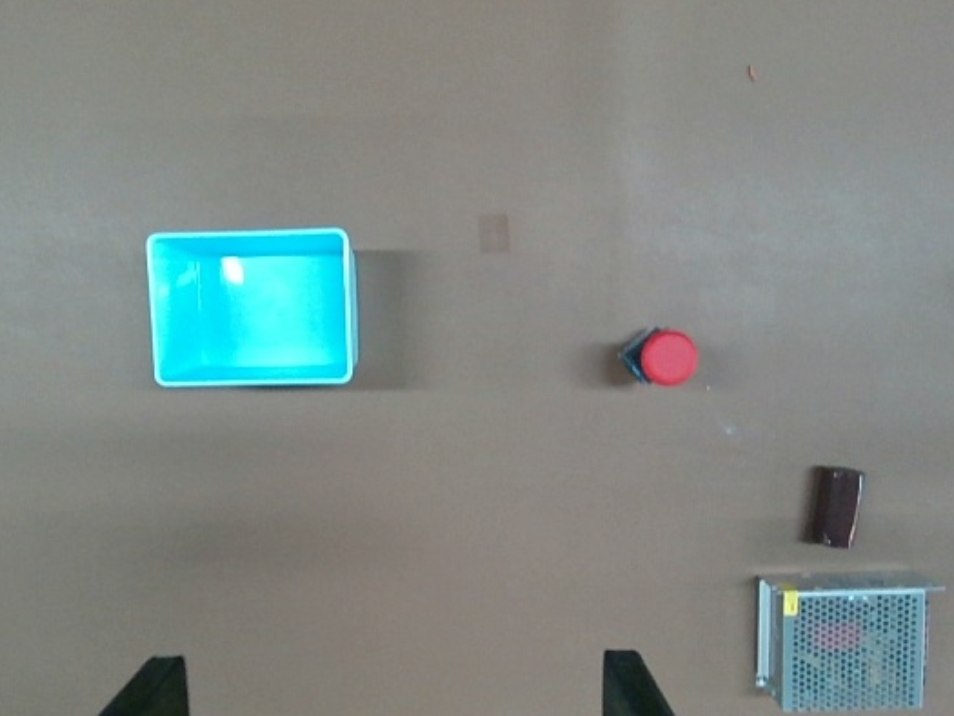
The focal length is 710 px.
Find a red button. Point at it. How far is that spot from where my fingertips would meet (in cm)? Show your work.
Where the fingertips would meet: pixel (399, 670), depth ≈ 16.4 cm
Red button: pixel (669, 358), depth ≈ 48.4 cm
Ahead = object depth - fingertip depth = 48.4 - 16.4 = 32.0 cm
Right of the fingertips ≈ 16.6 cm
Down from the fingertips ≈ -9.3 cm
Straight-line distance = sqrt(ahead^2 + right^2 + down^2) = sqrt(32.0^2 + 16.6^2 + (-9.3)^2) = 37.2 cm
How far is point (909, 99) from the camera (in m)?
0.53
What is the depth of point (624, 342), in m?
0.56
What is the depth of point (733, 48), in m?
0.53
